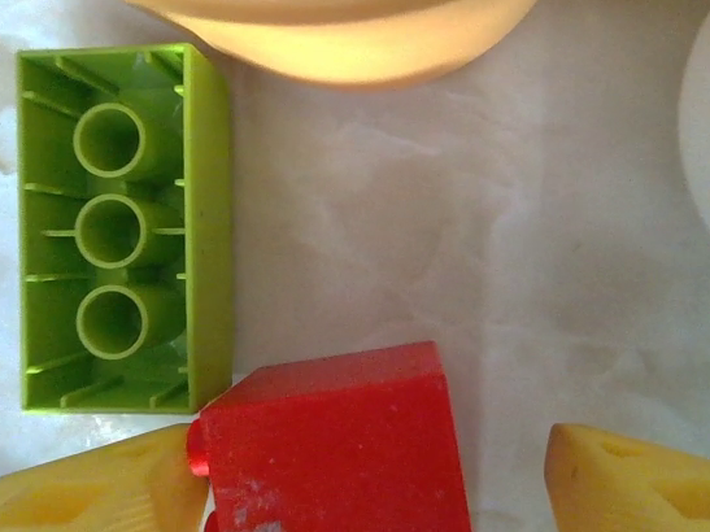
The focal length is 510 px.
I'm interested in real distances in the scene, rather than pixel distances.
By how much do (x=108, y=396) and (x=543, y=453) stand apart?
0.285ft

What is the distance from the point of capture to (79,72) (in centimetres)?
9.6

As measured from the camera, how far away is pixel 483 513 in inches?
4.19

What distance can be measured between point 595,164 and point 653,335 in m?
0.037

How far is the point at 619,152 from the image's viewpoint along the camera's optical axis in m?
0.102

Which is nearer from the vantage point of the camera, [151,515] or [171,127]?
[151,515]

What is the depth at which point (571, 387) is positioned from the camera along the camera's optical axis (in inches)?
4.10

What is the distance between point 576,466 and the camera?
0.264 ft

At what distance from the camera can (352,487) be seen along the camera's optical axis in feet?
0.252

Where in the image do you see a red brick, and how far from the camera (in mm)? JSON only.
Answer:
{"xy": [330, 458], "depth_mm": 77}

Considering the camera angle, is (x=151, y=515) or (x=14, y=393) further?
(x=14, y=393)

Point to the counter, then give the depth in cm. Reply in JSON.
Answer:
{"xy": [388, 239], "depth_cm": 10.7}

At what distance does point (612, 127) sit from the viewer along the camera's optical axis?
0.335ft

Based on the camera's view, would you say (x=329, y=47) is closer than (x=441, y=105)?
Yes

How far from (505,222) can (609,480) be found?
0.052 metres

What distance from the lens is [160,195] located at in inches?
4.22

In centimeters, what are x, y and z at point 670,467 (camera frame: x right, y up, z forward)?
(4.5, -2.9, 7.1)

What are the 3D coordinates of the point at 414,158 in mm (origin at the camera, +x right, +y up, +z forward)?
(13, 22, 106)

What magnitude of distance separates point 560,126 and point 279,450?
82 millimetres

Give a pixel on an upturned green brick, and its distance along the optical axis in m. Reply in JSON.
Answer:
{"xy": [122, 226], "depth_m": 0.101}
